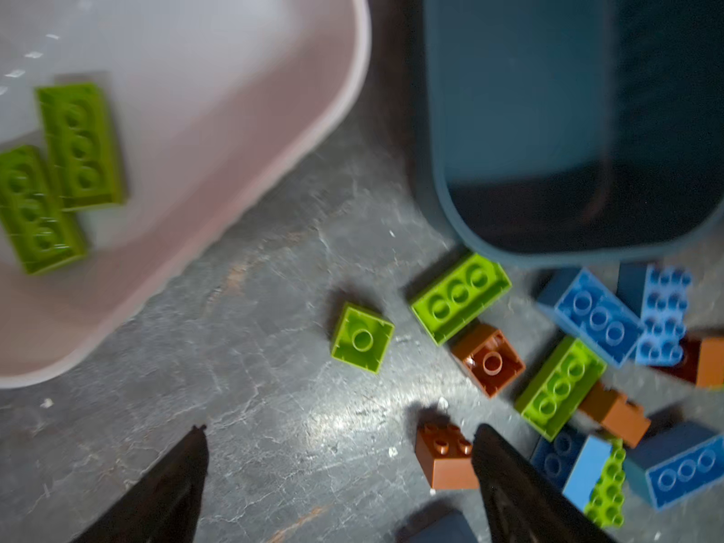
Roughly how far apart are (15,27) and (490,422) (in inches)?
14.66

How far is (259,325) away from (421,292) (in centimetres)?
11.2

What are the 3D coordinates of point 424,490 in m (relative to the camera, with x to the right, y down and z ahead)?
(0.045, 0.152, 0.233)

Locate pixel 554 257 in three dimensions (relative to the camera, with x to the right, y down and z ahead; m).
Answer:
(0.093, -0.006, 0.157)

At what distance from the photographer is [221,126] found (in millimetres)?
184

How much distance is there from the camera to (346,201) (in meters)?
0.20

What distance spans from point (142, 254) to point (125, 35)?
0.398 ft

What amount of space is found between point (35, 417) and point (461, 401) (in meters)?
0.29

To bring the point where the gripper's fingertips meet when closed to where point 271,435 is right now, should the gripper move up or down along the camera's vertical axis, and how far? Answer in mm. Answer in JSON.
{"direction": "down", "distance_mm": 57}

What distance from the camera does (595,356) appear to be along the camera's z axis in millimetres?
227

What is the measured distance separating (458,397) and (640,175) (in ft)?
0.59

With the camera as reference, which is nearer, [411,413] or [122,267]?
[122,267]

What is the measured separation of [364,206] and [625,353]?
0.655ft

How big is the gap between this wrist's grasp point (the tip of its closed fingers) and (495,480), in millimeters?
44

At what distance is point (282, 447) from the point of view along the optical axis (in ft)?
0.70

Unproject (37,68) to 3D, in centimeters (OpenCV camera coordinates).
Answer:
(-18.9, -11.1, 16.3)

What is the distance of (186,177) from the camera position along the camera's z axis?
184 mm

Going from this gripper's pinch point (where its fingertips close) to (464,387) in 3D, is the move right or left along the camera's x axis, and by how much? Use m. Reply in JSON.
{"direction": "right", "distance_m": 0.082}

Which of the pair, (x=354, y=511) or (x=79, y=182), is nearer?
(x=79, y=182)

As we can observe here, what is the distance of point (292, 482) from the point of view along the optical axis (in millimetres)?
216

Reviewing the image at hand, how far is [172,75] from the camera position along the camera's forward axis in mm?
177

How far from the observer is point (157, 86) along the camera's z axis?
0.577ft

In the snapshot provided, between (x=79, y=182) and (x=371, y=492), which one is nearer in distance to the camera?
(x=79, y=182)

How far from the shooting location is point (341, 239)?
206 millimetres

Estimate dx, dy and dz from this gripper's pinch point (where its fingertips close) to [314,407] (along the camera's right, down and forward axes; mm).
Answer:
(-26, 39, 120)
